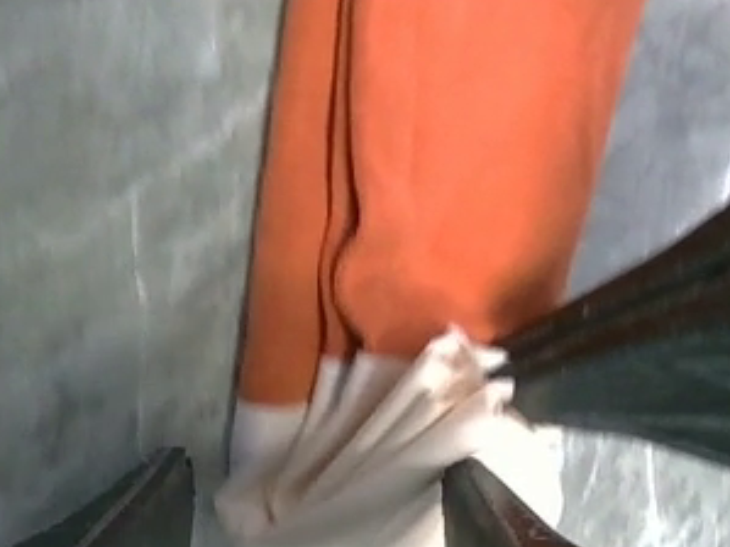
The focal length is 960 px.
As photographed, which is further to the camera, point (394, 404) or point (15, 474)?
point (394, 404)

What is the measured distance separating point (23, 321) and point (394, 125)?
67 mm

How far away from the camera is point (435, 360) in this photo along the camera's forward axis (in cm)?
17.0

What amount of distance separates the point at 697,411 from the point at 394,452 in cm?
5.9

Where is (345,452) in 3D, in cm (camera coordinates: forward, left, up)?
(16.4, 0.3, -3.1)

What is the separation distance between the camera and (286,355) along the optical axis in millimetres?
158

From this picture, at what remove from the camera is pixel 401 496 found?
0.556 ft

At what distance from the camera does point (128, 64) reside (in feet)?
0.45

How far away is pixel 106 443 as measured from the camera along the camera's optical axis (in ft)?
0.46

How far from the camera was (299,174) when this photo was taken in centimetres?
15.4

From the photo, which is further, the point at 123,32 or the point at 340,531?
the point at 340,531

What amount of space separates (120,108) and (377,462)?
74 millimetres

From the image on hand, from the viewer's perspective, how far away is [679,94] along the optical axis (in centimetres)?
24.4

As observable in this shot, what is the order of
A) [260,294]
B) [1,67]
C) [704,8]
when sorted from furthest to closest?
[704,8]
[260,294]
[1,67]

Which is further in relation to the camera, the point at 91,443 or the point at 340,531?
the point at 340,531

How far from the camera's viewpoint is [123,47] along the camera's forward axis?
0.442 ft

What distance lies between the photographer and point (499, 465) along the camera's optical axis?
0.18 metres

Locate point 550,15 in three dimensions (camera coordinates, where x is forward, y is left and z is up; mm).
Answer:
(184, -35, 48)

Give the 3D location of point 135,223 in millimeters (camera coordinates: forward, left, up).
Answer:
(140, 33, 7)

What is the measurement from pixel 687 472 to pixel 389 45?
0.19 meters

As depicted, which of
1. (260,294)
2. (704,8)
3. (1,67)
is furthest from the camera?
(704,8)

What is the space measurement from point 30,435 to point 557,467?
0.14 meters

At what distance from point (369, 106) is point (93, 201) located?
47mm
